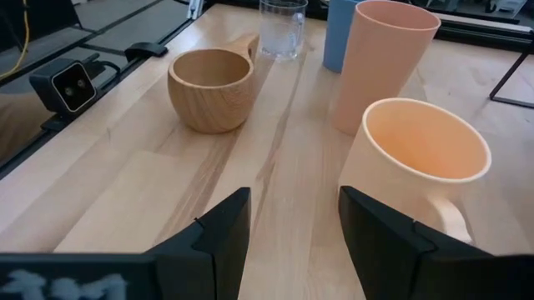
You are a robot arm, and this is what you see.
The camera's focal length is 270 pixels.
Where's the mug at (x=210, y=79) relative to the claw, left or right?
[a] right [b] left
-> [b] left
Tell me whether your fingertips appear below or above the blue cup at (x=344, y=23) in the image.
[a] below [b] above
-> [a] below
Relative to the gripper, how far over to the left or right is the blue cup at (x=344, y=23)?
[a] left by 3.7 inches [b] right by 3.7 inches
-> [b] right by 3.7 inches
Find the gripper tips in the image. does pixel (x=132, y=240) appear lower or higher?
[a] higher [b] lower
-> [b] lower
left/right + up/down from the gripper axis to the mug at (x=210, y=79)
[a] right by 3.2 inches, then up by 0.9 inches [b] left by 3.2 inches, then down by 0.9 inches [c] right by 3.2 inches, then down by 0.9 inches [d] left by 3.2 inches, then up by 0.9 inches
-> [d] left by 3.2 inches, then up by 0.9 inches
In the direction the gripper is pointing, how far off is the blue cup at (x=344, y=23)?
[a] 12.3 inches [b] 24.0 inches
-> [a] 12.3 inches
